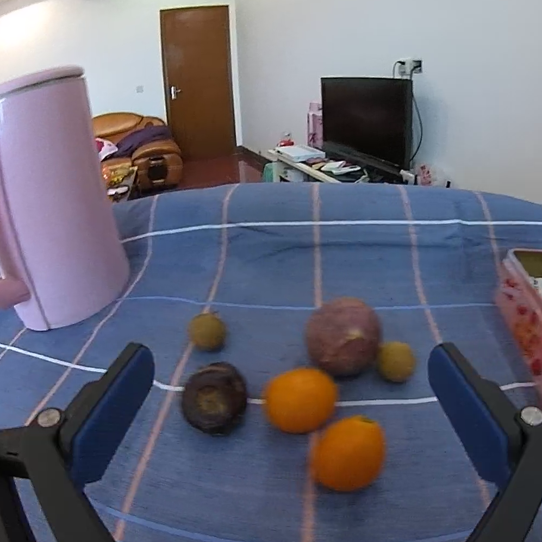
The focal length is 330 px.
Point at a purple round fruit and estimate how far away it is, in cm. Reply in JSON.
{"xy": [342, 334], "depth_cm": 18.2}
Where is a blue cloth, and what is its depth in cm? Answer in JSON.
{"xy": [212, 511], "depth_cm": 12.2}
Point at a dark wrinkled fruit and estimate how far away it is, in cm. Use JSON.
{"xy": [216, 391], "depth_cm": 16.6}
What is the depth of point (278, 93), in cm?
290.8
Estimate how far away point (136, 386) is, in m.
0.089
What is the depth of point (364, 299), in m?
0.272
